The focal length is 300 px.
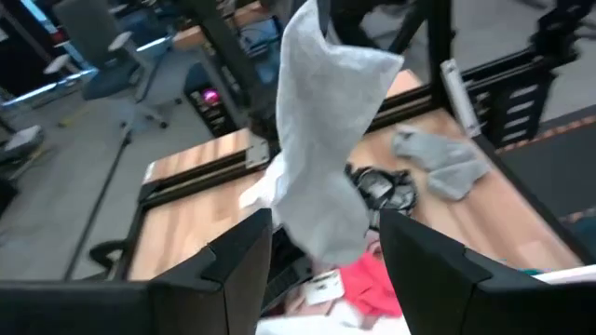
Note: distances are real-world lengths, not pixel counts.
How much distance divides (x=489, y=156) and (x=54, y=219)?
2.994 m

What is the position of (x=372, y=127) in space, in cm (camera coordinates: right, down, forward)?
(15.5, -9.1, 64.9)

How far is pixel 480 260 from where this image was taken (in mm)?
67

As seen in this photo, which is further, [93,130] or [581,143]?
[93,130]

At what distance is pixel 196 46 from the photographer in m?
1.676

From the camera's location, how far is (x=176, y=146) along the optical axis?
2.511 m

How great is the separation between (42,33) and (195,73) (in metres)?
2.666

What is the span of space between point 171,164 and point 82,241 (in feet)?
5.870

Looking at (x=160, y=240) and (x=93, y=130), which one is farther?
(x=93, y=130)

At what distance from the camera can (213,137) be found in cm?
239.2

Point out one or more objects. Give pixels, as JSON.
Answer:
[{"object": "white-grey garment", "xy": [325, 140]}]

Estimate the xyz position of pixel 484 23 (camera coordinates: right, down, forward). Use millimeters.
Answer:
(1418, -1131, 2301)

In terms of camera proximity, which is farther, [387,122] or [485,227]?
[387,122]

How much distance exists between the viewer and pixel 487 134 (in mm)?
711

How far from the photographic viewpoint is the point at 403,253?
8.6cm

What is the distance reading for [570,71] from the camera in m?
1.686

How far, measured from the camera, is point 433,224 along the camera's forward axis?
0.471 m

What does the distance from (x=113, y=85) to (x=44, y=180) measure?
1268mm
